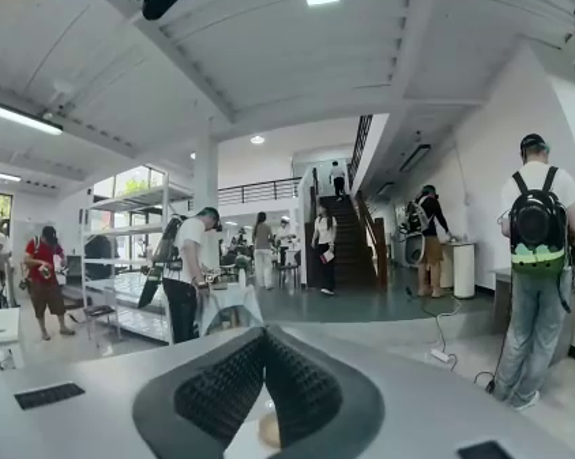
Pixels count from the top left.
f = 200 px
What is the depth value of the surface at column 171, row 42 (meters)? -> 1.31 metres
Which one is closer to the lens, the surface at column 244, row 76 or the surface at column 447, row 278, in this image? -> the surface at column 244, row 76
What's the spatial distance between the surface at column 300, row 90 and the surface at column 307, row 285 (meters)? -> 3.69 metres
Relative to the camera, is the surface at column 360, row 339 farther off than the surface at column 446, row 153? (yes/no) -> no
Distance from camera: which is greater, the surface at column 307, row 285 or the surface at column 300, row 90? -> the surface at column 307, row 285
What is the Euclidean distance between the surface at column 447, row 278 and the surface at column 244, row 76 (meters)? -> 4.32 metres
